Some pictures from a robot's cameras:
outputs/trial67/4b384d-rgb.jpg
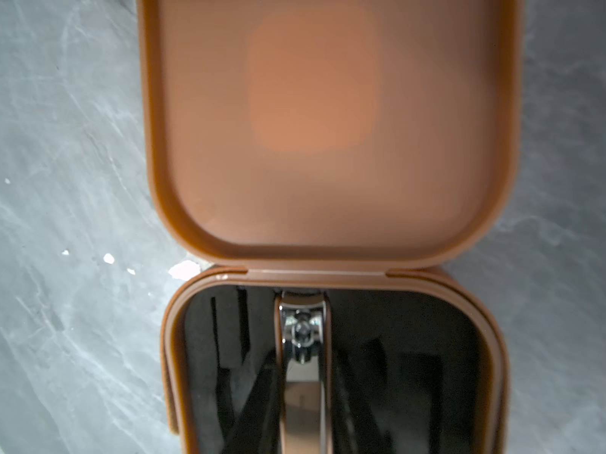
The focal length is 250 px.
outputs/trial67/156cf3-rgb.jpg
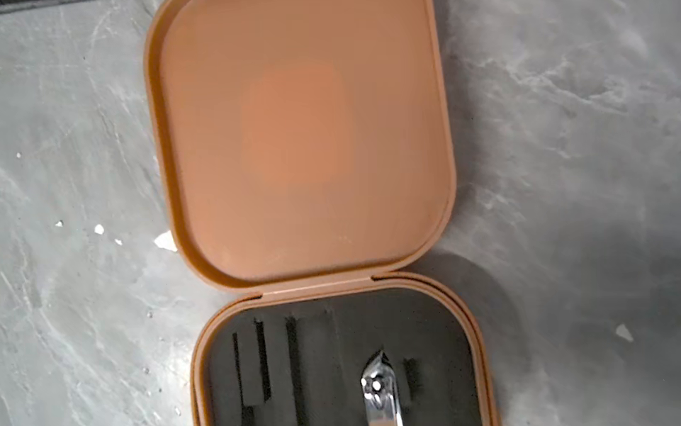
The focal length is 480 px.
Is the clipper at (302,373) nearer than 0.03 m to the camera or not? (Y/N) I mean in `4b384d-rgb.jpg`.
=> N
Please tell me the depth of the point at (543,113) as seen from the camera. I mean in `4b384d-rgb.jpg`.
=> 0.066 m
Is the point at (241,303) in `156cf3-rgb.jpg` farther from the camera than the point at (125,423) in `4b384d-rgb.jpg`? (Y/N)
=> Y
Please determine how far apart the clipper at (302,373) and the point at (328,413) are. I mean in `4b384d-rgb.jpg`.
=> 0.013 m
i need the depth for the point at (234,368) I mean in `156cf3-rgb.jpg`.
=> 0.172 m
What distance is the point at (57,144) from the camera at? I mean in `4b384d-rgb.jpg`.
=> 0.085 m
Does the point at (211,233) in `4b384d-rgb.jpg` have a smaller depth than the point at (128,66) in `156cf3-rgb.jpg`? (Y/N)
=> Y
